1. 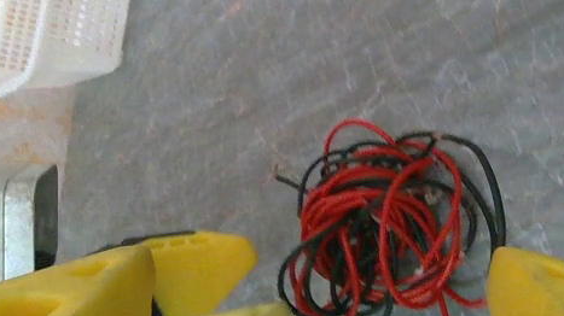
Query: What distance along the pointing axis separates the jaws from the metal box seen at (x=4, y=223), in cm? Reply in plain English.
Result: To be level with the metal box seen at (x=4, y=223), the gripper must still advance 6.0 cm.
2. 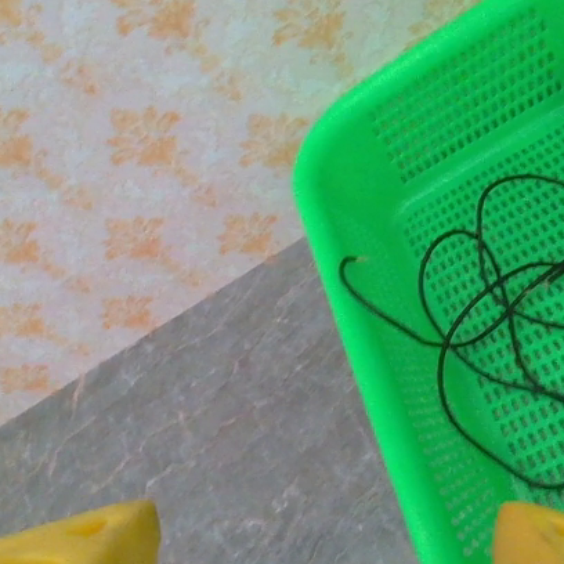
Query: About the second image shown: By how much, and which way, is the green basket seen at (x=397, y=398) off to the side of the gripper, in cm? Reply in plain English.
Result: The arm's lateral step to align the jaws with the green basket seen at (x=397, y=398) is 3.7 cm right.
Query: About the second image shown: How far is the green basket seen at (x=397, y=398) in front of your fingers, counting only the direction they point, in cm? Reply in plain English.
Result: Only counting the approach direction, the green basket seen at (x=397, y=398) is forward of the fingertip plane by 16.8 cm.
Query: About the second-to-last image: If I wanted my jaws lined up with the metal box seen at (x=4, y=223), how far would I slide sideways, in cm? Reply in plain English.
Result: The left/right displacement of the metal box seen at (x=4, y=223) relative to the tool tip is 11.3 cm left.
